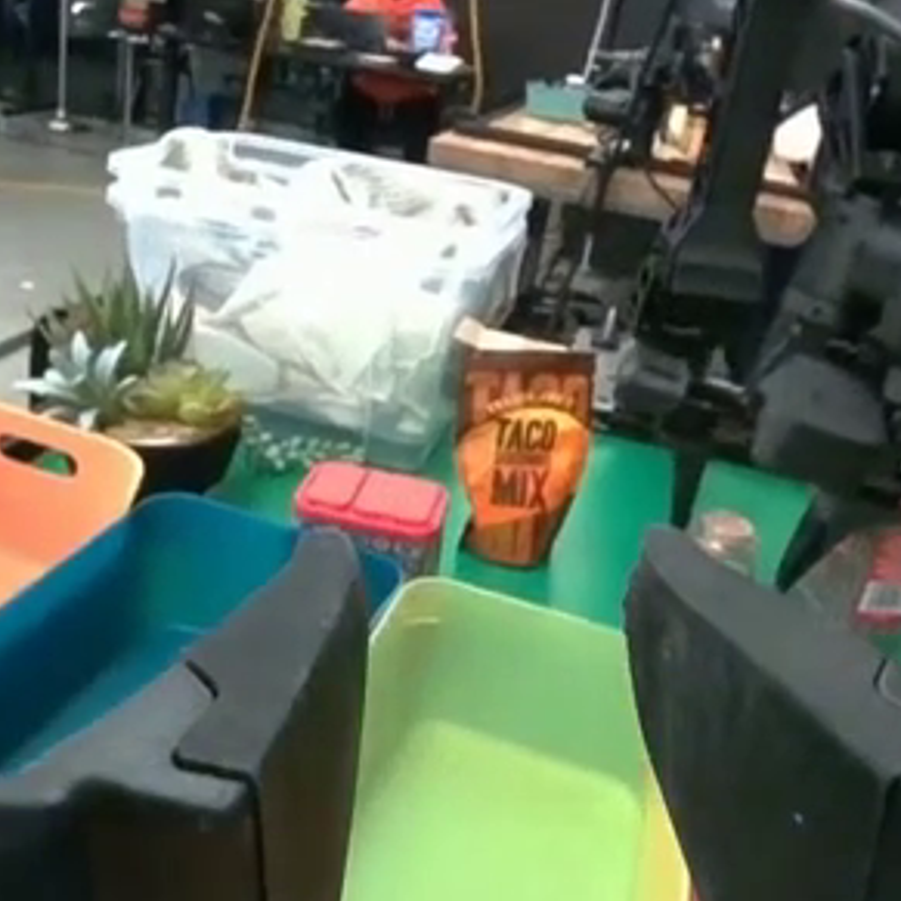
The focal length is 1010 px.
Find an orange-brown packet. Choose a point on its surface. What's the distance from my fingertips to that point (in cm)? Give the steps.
Where the fingertips would meet: at (491, 585), depth ~ 11.0 cm
Orange-brown packet: at (531, 382), depth ~ 56.3 cm
Forward = object depth - fingertip depth = 56.3 - 11.0 = 45.3 cm
Right of the fingertips ~ 6.4 cm
Down from the fingertips ~ -3.4 cm
Straight-line distance = sqrt(forward**2 + right**2 + down**2) = sqrt(45.3**2 + 6.4**2 + (-3.4)**2) = 45.9 cm
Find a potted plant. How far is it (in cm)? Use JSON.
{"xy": [119, 385], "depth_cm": 54.3}
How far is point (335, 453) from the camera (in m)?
0.669
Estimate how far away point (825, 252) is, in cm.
46.2
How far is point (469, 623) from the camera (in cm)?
43.8
